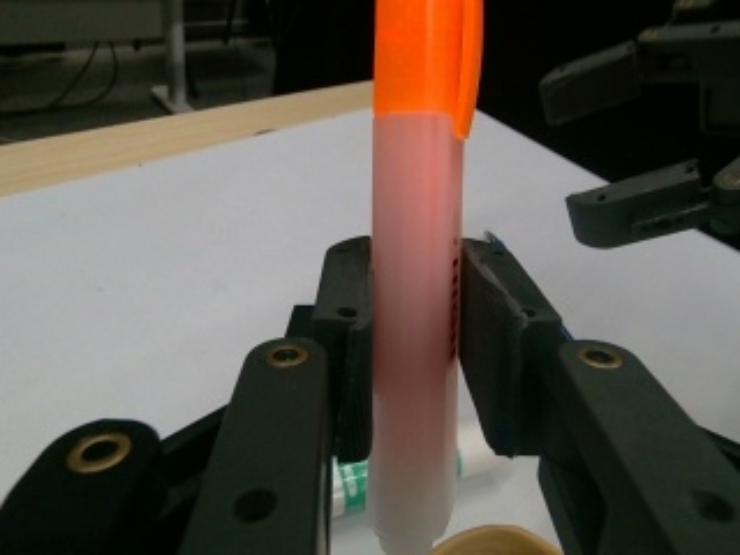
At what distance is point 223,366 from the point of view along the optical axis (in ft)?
0.86

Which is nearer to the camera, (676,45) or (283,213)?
(676,45)

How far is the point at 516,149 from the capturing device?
1.788 feet

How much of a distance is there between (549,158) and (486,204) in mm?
156

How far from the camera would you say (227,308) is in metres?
0.29

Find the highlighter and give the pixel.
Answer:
(417, 336)

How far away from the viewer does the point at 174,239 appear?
32.6 cm

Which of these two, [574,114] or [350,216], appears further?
[350,216]

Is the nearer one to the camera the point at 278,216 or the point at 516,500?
the point at 516,500

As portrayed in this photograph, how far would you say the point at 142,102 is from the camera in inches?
66.41

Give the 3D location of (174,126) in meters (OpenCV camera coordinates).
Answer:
(-0.182, -0.141, 0.471)

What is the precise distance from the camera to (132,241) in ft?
1.04

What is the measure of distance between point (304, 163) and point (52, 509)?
39.7cm

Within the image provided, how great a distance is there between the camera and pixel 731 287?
42.6 centimetres

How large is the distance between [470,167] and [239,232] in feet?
0.81

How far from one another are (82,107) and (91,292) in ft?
5.23

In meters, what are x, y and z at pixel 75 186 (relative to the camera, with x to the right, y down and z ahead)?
(-0.202, -0.063, 0.346)

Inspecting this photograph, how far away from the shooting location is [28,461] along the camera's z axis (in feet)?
0.69
